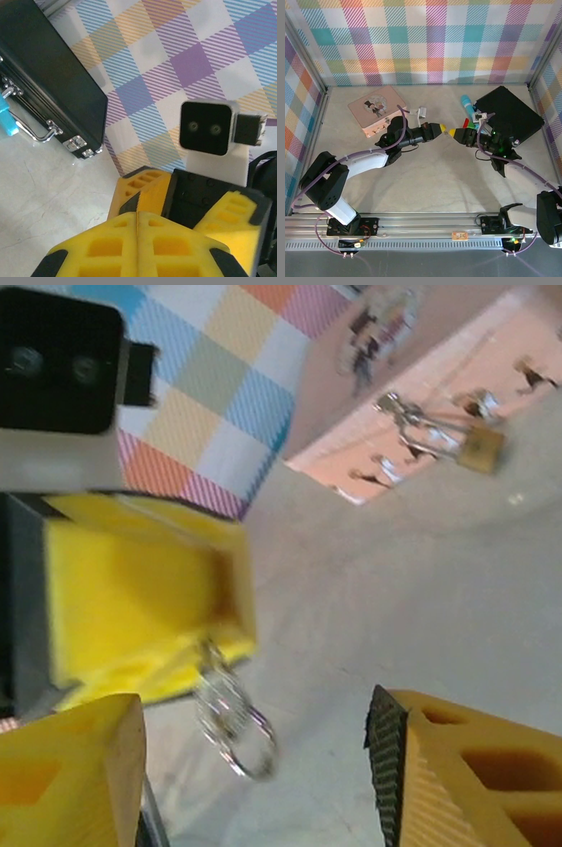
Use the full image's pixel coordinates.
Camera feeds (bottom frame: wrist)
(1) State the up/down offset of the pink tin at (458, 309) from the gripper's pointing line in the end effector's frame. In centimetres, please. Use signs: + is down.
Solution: -2.6
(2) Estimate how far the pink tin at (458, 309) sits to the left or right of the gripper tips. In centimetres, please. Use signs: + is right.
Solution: 13.9
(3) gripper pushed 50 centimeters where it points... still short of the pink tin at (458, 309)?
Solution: No.
